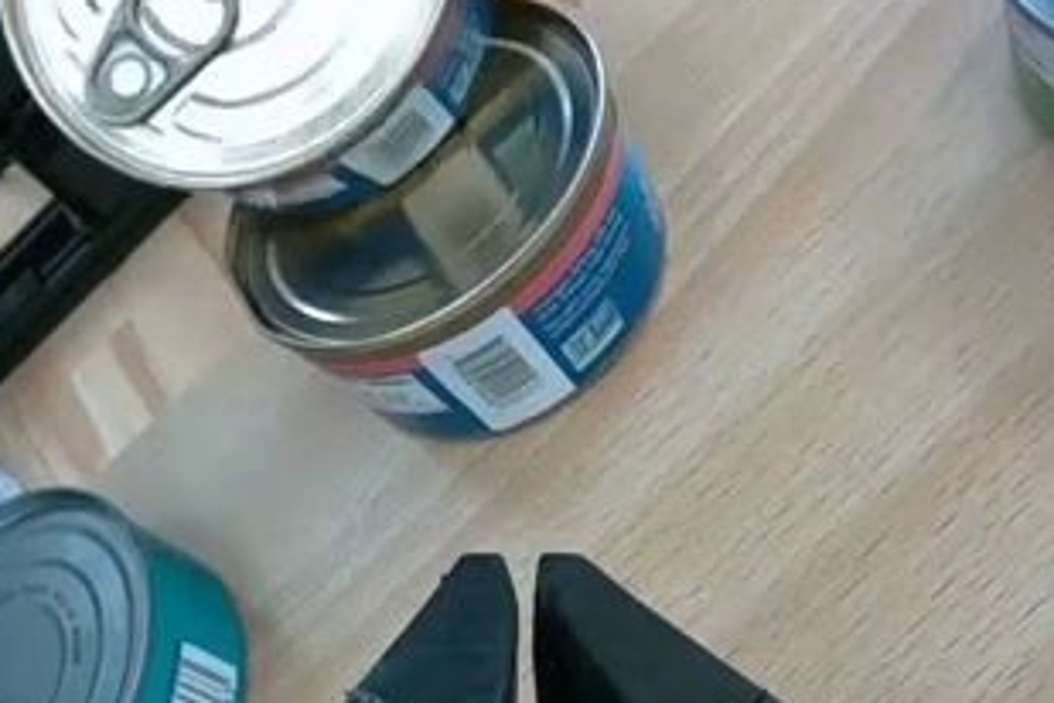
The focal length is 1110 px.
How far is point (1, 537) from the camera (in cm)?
24.8
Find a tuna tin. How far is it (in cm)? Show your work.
Position in the image: (458, 295)
Edges: (327, 370), (621, 132)
Size in the image = sqrt((621 - 327)^2 + (370 - 132)^2) = 378 px
Physical size ≈ 7.0 cm
Depth = focal length * physical size / size in the image = 1110 * 7.0 / 378 = 20.6 cm
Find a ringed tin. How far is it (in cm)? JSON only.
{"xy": [49, 691], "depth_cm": 21.9}
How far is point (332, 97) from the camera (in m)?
0.175
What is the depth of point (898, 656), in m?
0.172
